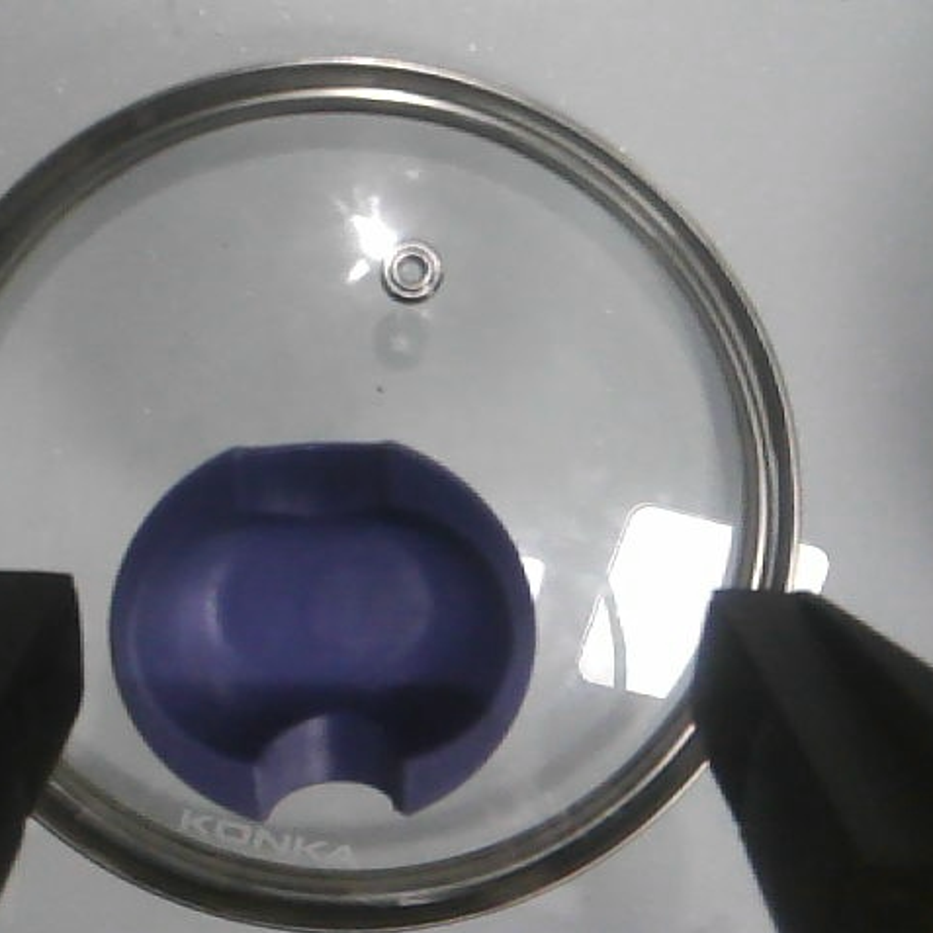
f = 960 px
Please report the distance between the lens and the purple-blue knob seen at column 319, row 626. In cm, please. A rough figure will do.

15 cm

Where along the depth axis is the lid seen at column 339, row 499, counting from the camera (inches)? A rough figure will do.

6 in

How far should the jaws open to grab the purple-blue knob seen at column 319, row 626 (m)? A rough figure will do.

0.06 m

